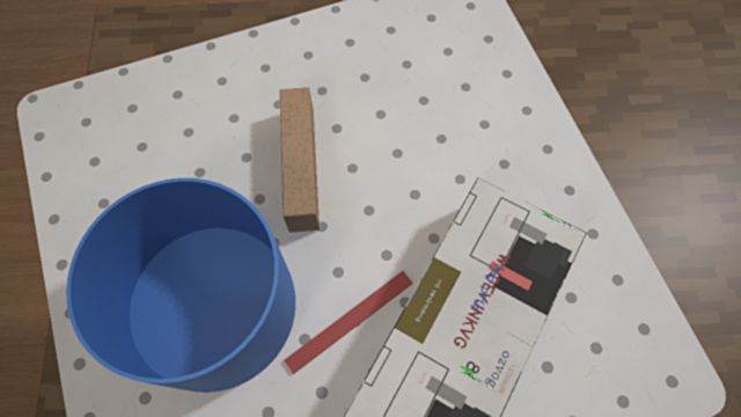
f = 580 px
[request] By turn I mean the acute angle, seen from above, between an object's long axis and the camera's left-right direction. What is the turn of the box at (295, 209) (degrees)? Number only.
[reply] 85
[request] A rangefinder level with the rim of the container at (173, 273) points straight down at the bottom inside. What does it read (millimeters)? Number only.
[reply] 83
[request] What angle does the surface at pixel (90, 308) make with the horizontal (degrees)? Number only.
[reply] 90
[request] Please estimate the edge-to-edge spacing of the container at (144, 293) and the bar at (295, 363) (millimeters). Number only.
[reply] 6
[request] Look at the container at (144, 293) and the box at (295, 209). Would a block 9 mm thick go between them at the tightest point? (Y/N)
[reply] Y
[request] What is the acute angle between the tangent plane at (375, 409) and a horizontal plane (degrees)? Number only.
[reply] 0
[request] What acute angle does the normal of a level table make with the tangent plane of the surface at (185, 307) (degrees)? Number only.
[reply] 90
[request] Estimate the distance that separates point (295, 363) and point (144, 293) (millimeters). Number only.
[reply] 119
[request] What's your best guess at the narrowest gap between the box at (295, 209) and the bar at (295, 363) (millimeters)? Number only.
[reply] 62
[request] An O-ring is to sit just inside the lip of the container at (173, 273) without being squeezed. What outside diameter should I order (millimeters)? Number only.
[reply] 115
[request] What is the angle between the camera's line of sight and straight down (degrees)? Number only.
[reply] 21
